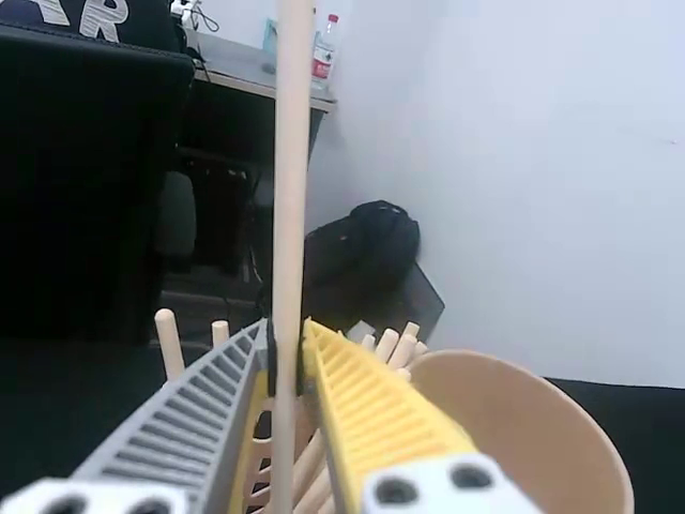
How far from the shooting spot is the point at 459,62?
41.61 inches

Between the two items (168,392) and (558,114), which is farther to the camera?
(558,114)

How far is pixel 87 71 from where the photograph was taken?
377 millimetres

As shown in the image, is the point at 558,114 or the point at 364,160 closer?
the point at 558,114

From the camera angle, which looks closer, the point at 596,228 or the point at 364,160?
the point at 596,228

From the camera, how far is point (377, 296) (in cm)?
119.1

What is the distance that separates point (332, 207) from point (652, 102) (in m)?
0.918

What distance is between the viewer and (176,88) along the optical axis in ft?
1.416

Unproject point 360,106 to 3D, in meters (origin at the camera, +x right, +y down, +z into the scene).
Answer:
(0.085, -0.411, 1.391)

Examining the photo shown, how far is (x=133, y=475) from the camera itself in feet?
0.246

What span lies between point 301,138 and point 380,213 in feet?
3.613

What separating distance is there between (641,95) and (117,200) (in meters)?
0.719

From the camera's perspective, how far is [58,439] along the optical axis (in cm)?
31.0

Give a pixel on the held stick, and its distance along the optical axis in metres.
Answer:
[290,161], 0.111 metres

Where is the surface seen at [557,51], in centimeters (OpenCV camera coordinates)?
(39.1, -34.2, 84.3)

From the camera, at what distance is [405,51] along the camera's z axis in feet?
4.029

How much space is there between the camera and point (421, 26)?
118.4cm

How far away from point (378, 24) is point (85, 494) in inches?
56.64
